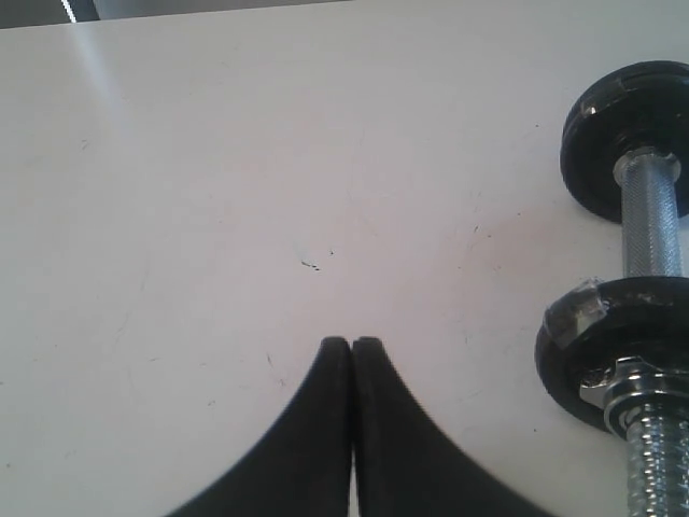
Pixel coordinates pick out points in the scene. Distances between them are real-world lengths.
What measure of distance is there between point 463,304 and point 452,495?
0.236 meters

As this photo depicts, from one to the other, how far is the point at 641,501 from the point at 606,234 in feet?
0.613

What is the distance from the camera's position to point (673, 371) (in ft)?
0.620

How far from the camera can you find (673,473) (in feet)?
0.580

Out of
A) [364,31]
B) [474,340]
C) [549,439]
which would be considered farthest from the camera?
[364,31]

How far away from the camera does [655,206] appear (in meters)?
0.268

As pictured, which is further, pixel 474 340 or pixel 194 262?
pixel 194 262

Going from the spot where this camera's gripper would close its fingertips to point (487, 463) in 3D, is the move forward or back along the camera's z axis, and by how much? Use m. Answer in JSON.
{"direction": "forward", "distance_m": 0.106}

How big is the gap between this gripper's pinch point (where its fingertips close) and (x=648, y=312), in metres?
0.125

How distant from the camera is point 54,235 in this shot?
36.2cm

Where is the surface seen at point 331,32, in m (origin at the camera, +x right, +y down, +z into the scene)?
(-0.013, -0.231, 0.609)

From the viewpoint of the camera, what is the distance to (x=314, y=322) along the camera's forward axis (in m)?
0.288

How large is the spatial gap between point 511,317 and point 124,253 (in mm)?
240

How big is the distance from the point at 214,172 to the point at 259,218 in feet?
0.236

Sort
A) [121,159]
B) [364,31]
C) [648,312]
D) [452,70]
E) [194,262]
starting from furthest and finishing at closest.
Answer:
[364,31] → [452,70] → [121,159] → [194,262] → [648,312]

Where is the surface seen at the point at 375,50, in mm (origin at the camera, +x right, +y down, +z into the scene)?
(34, -196, 564)

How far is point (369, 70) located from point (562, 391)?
38.6cm

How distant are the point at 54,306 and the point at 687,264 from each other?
14.22 inches

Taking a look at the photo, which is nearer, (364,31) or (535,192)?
(535,192)

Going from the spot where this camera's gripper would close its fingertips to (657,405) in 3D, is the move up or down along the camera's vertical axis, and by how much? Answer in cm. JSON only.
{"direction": "down", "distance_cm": 2.9}

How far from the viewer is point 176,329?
292 mm

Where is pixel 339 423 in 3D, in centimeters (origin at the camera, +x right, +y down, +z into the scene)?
(0.0, 3.0, 8.3)

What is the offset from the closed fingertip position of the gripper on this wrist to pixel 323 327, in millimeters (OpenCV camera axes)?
(-12, 18, 165)

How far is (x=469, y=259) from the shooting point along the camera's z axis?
0.318m

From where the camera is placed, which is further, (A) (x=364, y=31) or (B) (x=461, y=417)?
(A) (x=364, y=31)

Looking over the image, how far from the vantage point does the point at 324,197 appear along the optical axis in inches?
14.70

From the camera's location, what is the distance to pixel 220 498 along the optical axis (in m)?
0.062
